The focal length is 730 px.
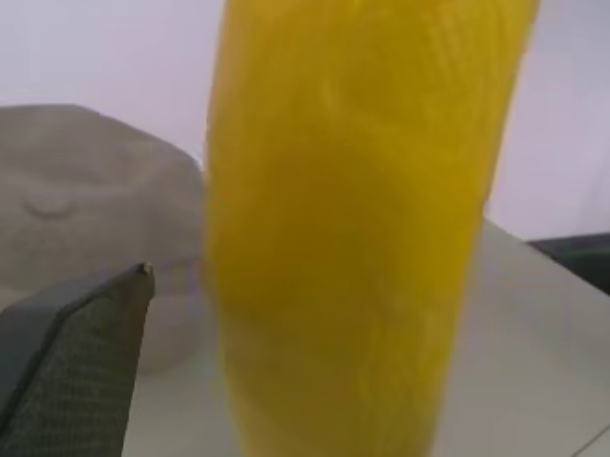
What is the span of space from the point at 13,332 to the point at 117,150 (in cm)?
48.3

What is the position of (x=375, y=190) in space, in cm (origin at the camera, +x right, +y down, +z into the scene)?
(0.7, -0.4, 6.9)

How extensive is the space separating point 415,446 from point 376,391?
0.013m

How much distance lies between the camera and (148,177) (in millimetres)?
518

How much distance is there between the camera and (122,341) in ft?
0.288

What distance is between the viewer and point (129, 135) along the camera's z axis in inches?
22.15

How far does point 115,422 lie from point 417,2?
0.059m

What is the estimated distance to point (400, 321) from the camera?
2.94 inches

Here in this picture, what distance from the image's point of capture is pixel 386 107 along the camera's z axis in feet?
0.217

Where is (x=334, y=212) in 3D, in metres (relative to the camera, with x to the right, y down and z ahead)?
(0.003, -0.002, 0.071)

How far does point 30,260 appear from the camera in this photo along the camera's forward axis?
43.5 cm

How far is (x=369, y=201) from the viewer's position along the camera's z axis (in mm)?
69

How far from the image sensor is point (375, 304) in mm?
74

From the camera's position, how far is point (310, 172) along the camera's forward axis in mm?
71

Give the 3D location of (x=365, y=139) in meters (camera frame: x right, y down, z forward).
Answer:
(0.006, -0.008, 0.067)
